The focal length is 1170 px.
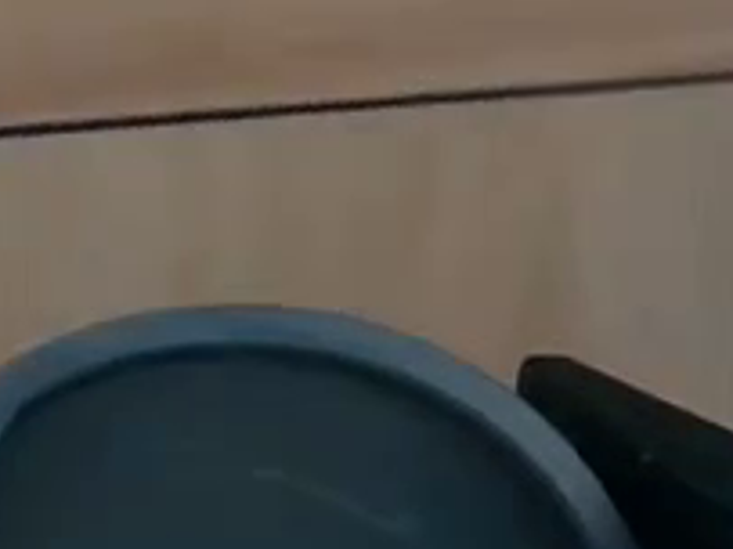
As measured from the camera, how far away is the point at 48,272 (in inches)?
7.03

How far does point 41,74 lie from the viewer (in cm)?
23.0

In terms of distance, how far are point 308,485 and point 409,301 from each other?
0.095 meters

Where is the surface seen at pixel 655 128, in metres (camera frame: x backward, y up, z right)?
(-0.191, 0.023, 0.043)

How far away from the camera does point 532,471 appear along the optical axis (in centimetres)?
9.2

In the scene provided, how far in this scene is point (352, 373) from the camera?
92 mm

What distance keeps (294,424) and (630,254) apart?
4.24 inches

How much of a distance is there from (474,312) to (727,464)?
0.095m

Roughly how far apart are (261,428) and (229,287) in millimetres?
92

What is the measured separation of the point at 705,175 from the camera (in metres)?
0.191

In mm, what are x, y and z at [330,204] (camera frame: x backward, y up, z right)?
(-184, 11, -6)

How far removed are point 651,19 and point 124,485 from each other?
0.186 meters

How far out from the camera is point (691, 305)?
18.8 cm

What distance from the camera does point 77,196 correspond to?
180 millimetres

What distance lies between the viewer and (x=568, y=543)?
3.65 inches

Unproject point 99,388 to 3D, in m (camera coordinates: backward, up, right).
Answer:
(-0.089, -0.009, -0.021)

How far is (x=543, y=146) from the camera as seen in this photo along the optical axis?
7.43 inches

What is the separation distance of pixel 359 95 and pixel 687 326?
0.267ft

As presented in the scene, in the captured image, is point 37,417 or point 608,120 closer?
point 37,417

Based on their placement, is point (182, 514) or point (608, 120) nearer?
point (182, 514)
